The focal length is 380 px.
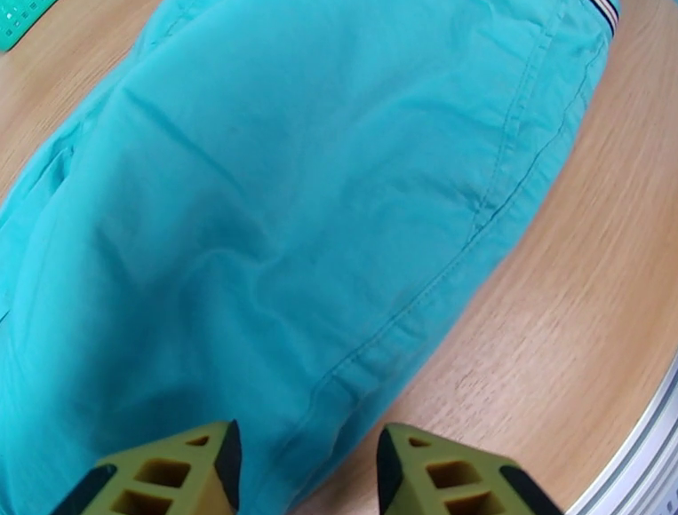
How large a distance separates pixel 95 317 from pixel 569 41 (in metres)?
0.25

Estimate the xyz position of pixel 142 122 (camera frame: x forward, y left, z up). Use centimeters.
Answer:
(11.4, 6.9, 4.9)

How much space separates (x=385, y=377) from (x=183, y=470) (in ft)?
0.25

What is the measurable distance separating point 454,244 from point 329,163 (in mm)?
53

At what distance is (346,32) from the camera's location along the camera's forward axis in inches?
5.01

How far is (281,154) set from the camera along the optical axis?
128 millimetres

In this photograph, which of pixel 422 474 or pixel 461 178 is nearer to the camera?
pixel 422 474

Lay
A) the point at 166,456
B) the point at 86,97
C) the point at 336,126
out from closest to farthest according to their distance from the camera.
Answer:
the point at 166,456 < the point at 336,126 < the point at 86,97

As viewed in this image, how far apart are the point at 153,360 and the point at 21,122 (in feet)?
0.67

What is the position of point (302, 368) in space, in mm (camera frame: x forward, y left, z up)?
(119, 12, -37)

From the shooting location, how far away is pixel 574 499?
118 millimetres

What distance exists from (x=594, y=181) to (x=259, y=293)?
0.527 feet

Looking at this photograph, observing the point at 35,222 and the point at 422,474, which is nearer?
the point at 422,474

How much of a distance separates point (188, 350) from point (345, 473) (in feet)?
0.25

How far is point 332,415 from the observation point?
0.12 m

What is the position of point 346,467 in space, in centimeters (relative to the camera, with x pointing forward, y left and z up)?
(12.7, -0.4, -8.1)

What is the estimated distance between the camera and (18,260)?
12.8 centimetres

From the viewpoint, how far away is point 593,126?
149mm

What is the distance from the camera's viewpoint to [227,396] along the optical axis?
4.67 inches

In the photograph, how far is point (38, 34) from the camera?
7.30 inches

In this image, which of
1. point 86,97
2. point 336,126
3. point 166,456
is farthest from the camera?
point 86,97

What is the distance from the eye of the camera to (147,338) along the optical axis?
0.12 m

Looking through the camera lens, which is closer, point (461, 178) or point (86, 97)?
point (461, 178)
